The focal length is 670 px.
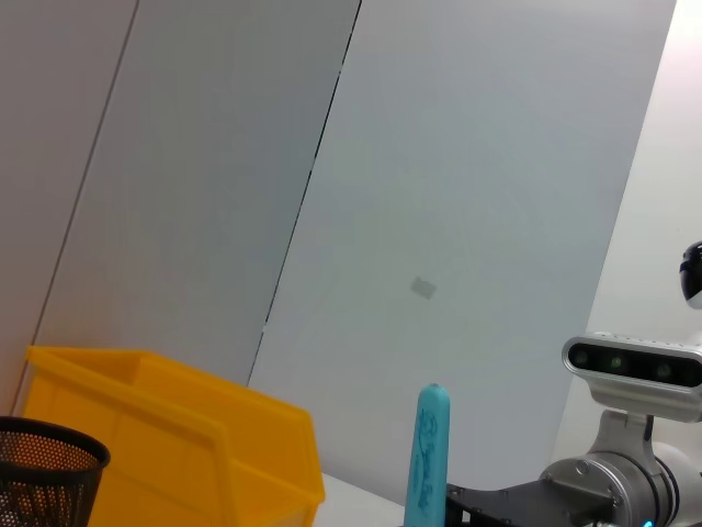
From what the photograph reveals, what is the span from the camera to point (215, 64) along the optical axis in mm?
673

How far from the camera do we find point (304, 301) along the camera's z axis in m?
0.915

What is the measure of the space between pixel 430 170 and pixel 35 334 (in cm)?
53.3

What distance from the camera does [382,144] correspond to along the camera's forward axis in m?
0.911

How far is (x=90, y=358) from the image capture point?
1.849ft

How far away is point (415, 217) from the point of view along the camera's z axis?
34.93 inches

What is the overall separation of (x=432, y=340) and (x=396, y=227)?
0.157 m

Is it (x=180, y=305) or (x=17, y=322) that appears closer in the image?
(x=17, y=322)

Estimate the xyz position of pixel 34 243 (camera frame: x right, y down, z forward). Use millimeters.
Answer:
(-238, -18, 519)

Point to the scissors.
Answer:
[427,455]

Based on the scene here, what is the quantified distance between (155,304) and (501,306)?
0.423 m

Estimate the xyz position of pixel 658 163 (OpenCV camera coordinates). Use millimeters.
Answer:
(944, -309, 2023)

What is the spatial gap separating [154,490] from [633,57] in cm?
74.2

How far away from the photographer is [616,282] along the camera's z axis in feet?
6.607

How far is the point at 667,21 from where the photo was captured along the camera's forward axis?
0.834 metres

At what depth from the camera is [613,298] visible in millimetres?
2010

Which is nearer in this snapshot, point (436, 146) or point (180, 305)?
point (180, 305)

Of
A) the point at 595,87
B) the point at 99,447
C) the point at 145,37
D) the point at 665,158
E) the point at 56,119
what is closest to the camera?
the point at 99,447
